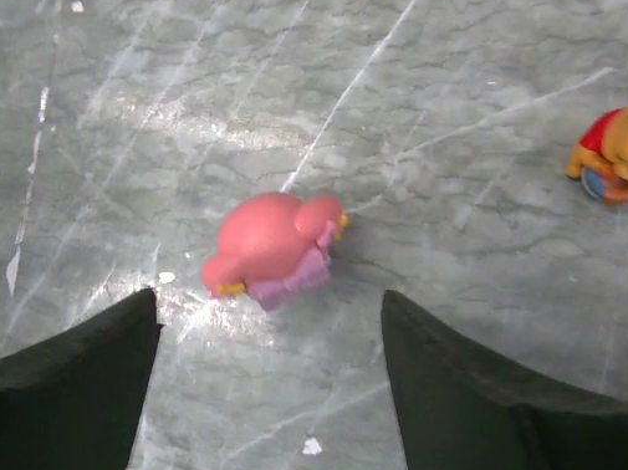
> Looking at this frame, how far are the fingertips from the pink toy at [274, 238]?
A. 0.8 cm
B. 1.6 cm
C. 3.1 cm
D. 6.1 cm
C
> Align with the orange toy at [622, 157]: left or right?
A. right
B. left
A
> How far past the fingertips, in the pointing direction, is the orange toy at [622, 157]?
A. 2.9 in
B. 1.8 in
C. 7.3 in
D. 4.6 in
B
